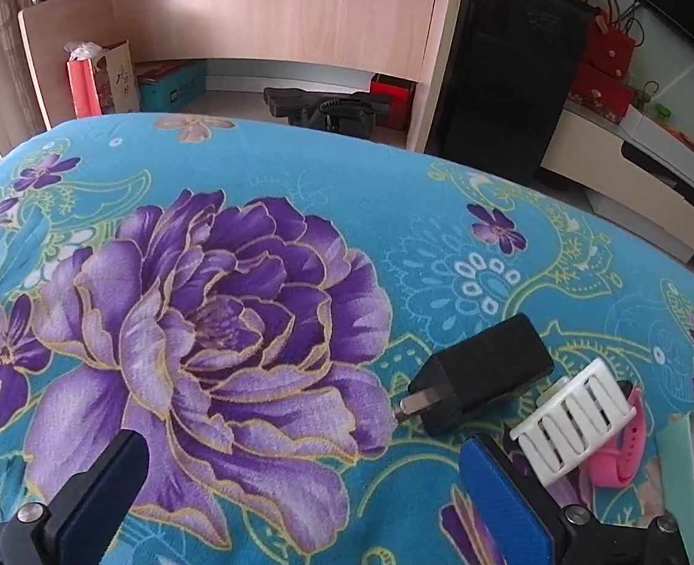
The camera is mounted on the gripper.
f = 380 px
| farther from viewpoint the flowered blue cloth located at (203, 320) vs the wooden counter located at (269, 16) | the wooden counter |
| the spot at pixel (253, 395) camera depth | 14.9 cm |
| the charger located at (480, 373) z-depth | 13.2 cm |
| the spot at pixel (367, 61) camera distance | 111.6 cm |
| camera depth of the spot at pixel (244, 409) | 14.4 cm |
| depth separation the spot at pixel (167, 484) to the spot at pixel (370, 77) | 117.6 cm |
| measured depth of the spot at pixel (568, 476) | 14.5 cm |
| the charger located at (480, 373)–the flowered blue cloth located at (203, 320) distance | 12.6 cm |
